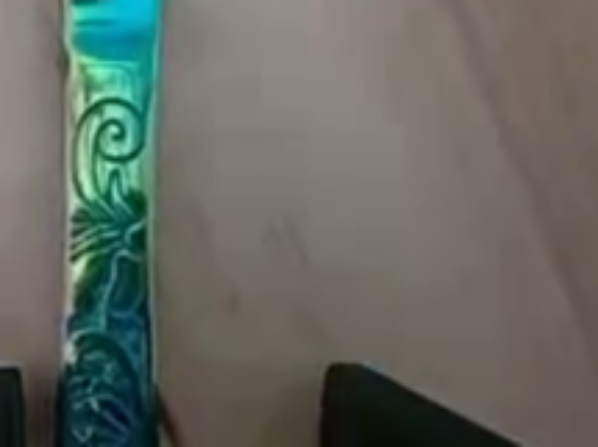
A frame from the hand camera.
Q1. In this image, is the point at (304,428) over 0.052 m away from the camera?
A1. yep

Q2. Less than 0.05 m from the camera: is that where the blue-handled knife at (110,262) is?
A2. nope

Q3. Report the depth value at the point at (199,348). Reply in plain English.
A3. Looking through the camera, the point at (199,348) is about 0.109 m away.

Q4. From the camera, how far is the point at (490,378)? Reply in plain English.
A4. The point at (490,378) appears at a camera distance of 0.115 m.

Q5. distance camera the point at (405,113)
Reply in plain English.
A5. The distance from the camera to the point at (405,113) comes out to 0.116 m.

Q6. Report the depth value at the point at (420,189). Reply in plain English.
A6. From where the picture was taken, the point at (420,189) is about 0.115 m away.

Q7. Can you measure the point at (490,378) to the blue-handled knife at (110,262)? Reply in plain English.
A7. A straight line from the point at (490,378) to the blue-handled knife at (110,262) would be 0.045 m long.

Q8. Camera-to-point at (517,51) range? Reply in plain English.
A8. The distance from the camera to the point at (517,51) is 0.119 m.

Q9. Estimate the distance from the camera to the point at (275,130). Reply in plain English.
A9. The distance from the camera to the point at (275,130) is 0.113 m.

